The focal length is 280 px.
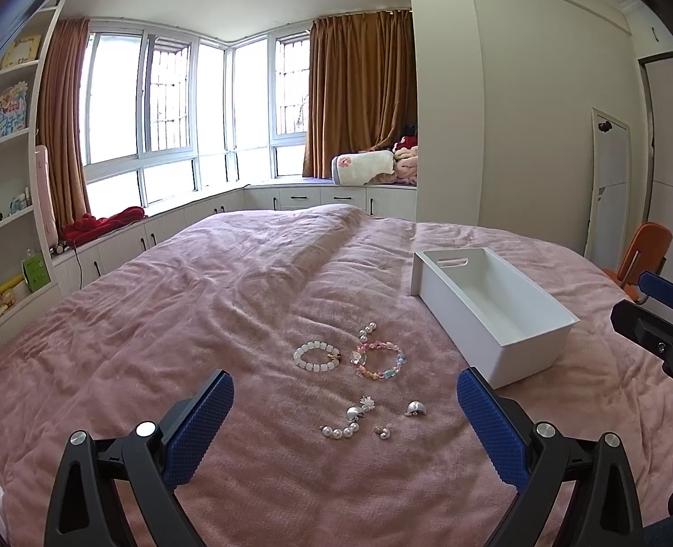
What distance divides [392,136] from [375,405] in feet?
7.043

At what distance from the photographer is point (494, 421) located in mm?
71

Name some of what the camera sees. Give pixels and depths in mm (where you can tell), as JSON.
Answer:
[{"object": "silver shell earring", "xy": [416, 407], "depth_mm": 310}, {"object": "short pearl strand", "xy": [340, 434]}, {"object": "pink bedspread", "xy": [204, 308], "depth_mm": 473}, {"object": "pastel bead bracelet", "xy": [379, 367]}, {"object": "empty white bin", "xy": [489, 311]}, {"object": "white bead bracelet", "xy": [318, 359]}]

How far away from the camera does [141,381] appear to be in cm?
29.9

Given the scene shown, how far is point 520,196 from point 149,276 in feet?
6.059

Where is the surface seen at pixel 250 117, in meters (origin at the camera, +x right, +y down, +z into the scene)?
(-0.945, -1.735, 2.613)

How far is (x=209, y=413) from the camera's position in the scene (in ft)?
0.267

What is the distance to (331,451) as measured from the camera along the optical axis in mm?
256

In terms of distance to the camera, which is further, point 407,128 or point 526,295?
point 407,128

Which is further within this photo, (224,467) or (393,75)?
(393,75)

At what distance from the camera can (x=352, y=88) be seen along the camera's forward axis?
2.058 meters

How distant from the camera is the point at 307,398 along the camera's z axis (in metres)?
0.315

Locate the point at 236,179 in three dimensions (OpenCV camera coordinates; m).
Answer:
(-1.141, -1.082, 2.919)

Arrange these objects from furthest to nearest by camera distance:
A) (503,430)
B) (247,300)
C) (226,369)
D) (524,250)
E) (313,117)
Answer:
(313,117), (524,250), (247,300), (226,369), (503,430)

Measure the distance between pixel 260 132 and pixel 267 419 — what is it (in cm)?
299.9

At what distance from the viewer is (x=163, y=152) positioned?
6.329 feet

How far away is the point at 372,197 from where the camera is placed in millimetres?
1918

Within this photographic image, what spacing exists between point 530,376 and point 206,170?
9.950ft
